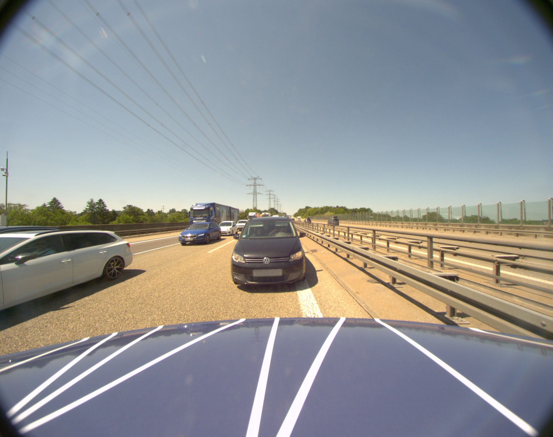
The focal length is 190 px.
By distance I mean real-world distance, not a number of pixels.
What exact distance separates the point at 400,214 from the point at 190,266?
42.3m

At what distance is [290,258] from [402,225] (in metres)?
38.9

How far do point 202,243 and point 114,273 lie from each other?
698cm

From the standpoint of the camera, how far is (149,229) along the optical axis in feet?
76.6

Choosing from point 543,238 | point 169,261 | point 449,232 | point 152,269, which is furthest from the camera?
point 449,232

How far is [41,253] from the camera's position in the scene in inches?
159

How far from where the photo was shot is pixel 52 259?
13.3 ft

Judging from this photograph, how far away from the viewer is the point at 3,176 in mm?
11468

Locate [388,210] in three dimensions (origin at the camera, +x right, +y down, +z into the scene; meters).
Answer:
(24.60, -2.33, 43.10)

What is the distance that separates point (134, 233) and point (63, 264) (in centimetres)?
2020

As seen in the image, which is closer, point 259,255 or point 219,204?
point 259,255

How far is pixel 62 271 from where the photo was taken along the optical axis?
4040 millimetres

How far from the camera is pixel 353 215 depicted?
63.1 metres

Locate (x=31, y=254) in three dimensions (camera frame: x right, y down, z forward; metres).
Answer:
(-4.93, 0.68, 3.89)

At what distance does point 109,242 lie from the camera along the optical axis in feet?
17.9

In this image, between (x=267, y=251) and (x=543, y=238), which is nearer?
(x=267, y=251)

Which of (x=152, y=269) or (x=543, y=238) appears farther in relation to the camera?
(x=543, y=238)

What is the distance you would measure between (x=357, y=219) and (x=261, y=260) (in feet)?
198

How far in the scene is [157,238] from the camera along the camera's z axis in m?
20.0

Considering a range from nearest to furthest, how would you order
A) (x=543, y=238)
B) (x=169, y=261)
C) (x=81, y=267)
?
(x=81, y=267) < (x=169, y=261) < (x=543, y=238)

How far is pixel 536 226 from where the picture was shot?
18.0 meters

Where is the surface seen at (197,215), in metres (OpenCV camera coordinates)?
(-10.19, -0.67, 24.75)

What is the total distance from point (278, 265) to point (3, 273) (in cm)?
460
